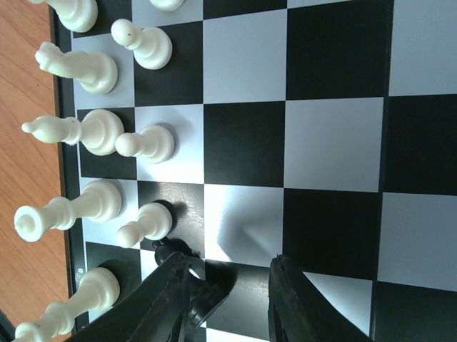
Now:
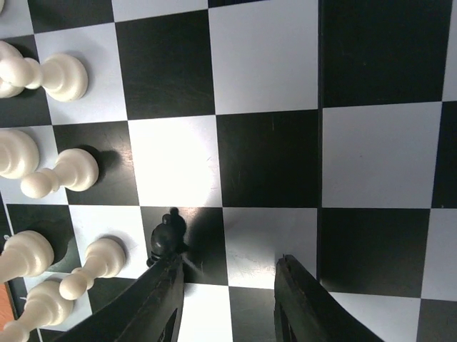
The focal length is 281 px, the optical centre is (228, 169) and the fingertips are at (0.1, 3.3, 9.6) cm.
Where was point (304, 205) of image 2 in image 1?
[359, 277]
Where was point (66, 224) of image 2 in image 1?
[135, 266]
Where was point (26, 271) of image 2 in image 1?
[97, 305]
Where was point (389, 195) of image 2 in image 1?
[446, 278]
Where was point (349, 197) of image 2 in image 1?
[405, 275]
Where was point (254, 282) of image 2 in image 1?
out of view
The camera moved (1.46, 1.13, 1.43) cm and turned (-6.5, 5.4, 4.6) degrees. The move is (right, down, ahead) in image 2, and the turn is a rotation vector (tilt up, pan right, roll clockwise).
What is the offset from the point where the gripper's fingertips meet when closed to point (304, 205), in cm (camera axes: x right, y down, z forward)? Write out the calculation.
In image 1: (359, 277)
Lens distortion: small
Without the rotation = (359, 277) rotated by (6.5, -5.4, -4.6) degrees = (331, 230)
Disparity in x = 331 - 304 = 27 px
Pixels from centre = 331 - 228 = 103 px
Depth = (focal length × move right - pixels from centre × move ahead) / disparity = (281 × 1.46 - 103 × 1.43) / 27 = (410.26 - 147.29) / 27 = 262.97 / 27 = 9.7 cm
Right of the camera = (x - centre x) × depth / focal length = (304 - 228) × 9.7 / 281 = 2.6 cm
Down from the camera = (y - centre y) × depth / focal length = (205 - 169) × 9.7 / 281 = 1.2 cm
Offset = (right, down, depth) - fingertips = (2.6, 1.2, 9.7) - (0.1, 3.3, 9.6) = (2.5, -2.1, 0.1) cm
Would closing now pinch that exact spot? maybe
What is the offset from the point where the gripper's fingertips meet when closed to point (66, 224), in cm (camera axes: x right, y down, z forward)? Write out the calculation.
In image 1: (135, 266)
Lens distortion: small
Without the rotation = (135, 266) rotated by (6.5, -5.4, -4.6) degrees = (115, 242)
Disparity in x = 115 - 66 = 49 px
Pixels from centre = 115 - 228 = -113 px
Depth = (focal length × move right - pixels from centre × move ahead) / disparity = (281 × 1.46 - (-113) × 1.43) / 49 = (410.26 - (-161.59)) / 49 = 571.85 / 49 = 11.7 cm
Right of the camera = (x - centre x) × depth / focal length = (66 - 228) × 11.7 / 281 = -6.7 cm
Down from the camera = (y - centre y) × depth / focal length = (224 - 169) × 11.7 / 281 = 2.3 cm
Offset = (right, down, depth) - fingertips = (-6.7, 2.3, 11.7) - (0.1, 3.3, 9.6) = (-6.8, -1.0, 2.1) cm
Would closing now pinch that exact spot? no
